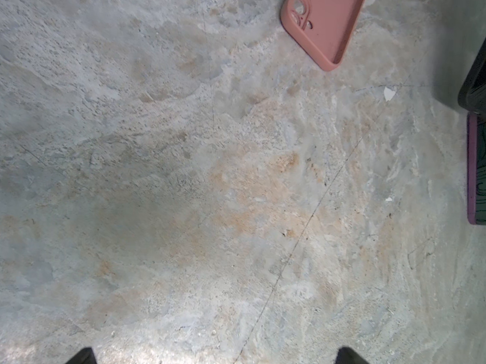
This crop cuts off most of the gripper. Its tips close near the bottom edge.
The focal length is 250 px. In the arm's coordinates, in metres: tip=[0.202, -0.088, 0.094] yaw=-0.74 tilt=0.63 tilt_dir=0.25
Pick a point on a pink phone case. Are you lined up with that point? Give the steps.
Pink phone case: at (318, 16)
Spot straight below the gripper: (164, 301)
Error right in the picture ≈ 0.144 m
Error up in the picture ≈ 0.241 m
Picture right, in the arm's axes = (cos(yaw), sin(yaw)) = (cos(-0.74), sin(-0.74)) = (0.738, -0.674)
Picture up, in the arm's axes = (-sin(yaw), cos(yaw)) = (0.674, 0.738)
Move = error right × picture right + error up × picture up = 0.144 × (0.738, -0.674) + 0.241 × (0.674, 0.738) = (0.269, 0.081) m
Goal = tip + move = (0.202, -0.088) + (0.269, 0.081) = (0.471, -0.007) m
Distance to move = √(0.269² + 0.081²) = 0.281 m
Lined up (within 0.02 m)? 0.281 ≥ 0.02, so no
